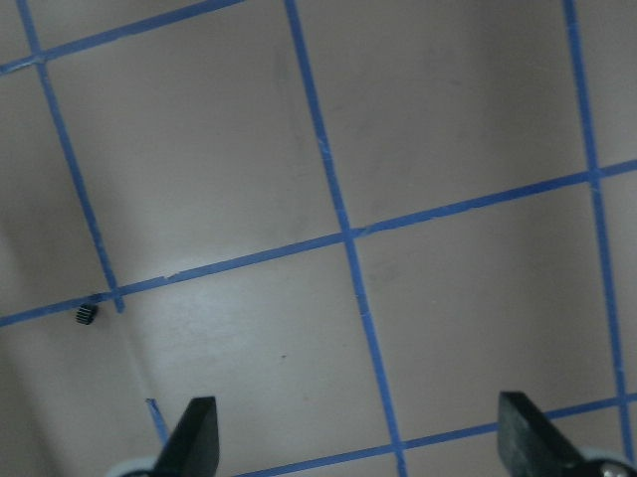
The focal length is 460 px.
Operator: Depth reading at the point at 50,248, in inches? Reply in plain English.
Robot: The camera is 18.6 in from the point at 50,248.
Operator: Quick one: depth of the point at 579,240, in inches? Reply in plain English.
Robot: Depth: 17.7 in.
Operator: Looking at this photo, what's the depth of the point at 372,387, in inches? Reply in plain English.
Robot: 19.2 in or so.
